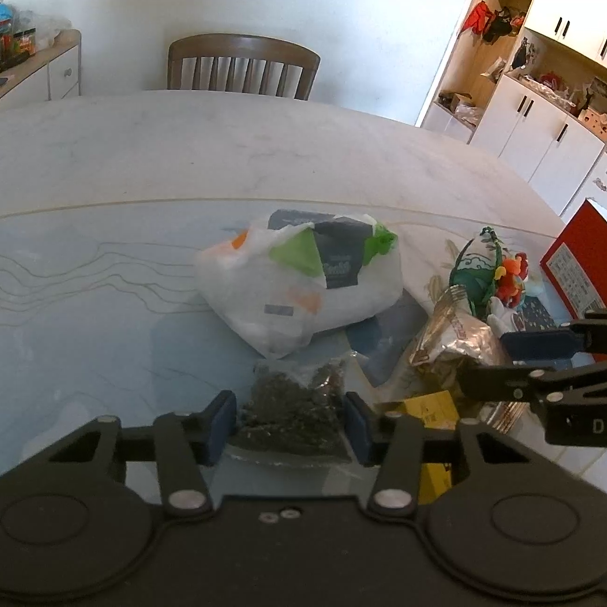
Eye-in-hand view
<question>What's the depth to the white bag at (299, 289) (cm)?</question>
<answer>It's roughly 17.9 centimeters from the lens.</answer>
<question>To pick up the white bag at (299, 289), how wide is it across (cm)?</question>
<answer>About 7.2 centimeters.</answer>
